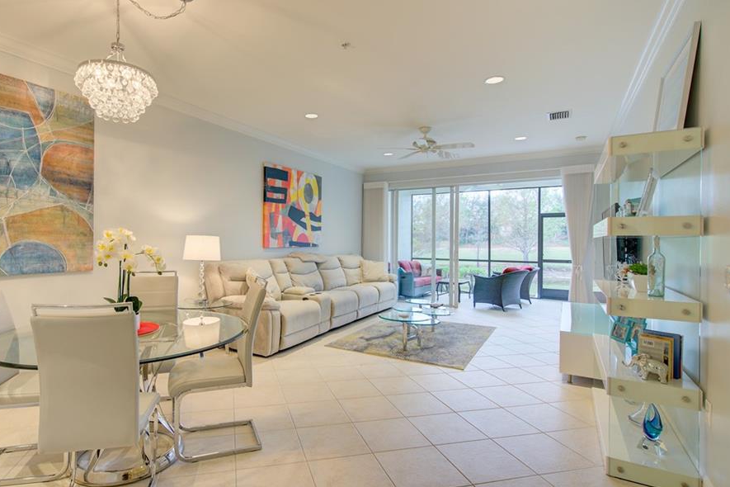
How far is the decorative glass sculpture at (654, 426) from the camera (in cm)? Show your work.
Endpoints: (654, 404), (658, 454)
True size ≈ 27.5 cm
Size in the image = √((658 - 654)² + (454 - 404)²) = 50 px
Focal length ≈ 390 px
Distance = focal length · true size / size in the image = 390 · 27.5 / 50 = 214.5 cm
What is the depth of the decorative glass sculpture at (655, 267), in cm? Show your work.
Endpoints: (656, 236), (656, 297)
True size ≈ 32.3 cm
Size in the image = 297 - 236 = 61 px
Distance = focal length · true size / size in the image = 390 · 32.3 / 61 = 206.5 cm
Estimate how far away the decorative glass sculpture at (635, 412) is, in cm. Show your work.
Endpoints: (636, 401), (636, 424)
True size ≈ 14.3 cm
Size in the image = 424 - 401 = 23 px
Distance = focal length · true size / size in the image = 390 · 14.3 / 23 = 242.5 cm
